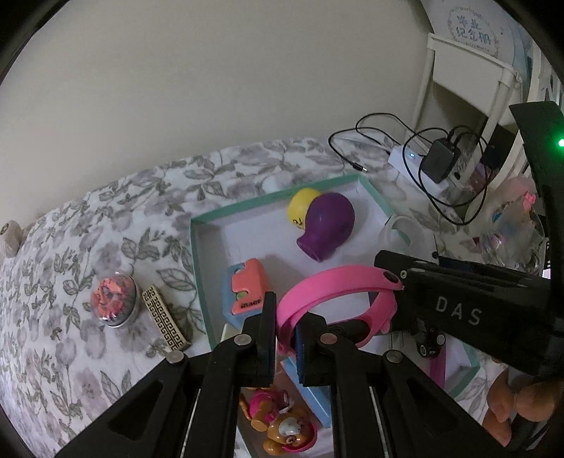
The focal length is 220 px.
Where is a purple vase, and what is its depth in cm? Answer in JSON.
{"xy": [330, 217], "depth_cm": 20.1}
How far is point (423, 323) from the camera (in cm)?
15.9
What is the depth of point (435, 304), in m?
0.065
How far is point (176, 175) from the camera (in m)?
0.330
